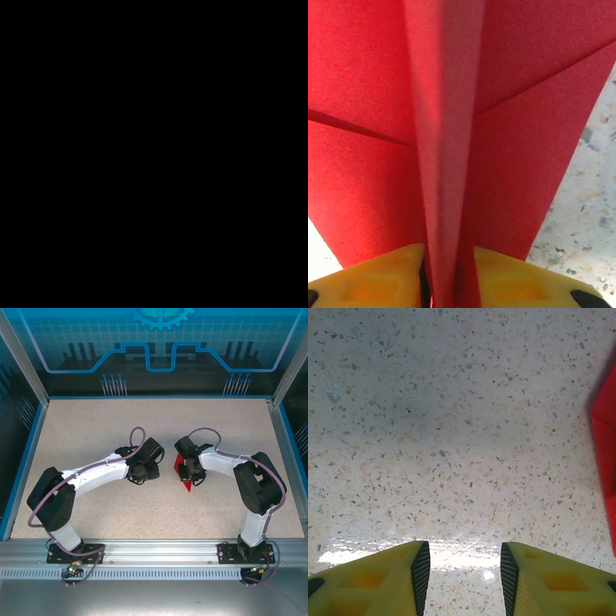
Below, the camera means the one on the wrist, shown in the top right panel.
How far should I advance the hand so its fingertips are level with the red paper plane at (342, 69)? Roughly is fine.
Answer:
about 0.01 m
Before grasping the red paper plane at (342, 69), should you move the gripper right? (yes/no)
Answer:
no
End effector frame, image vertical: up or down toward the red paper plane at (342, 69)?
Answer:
up
